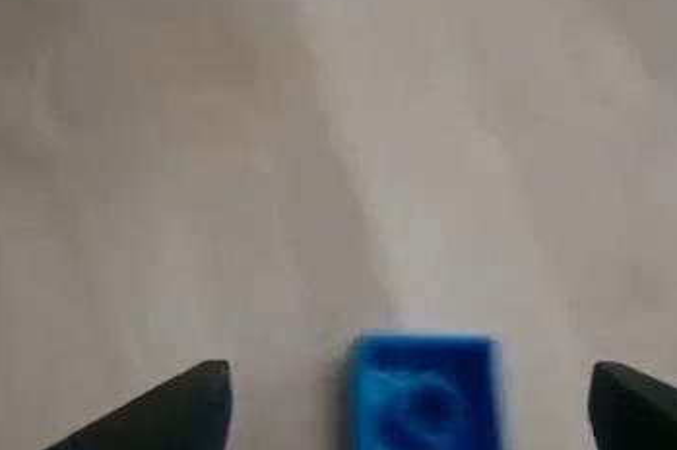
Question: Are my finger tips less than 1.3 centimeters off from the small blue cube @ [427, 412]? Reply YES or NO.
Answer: NO

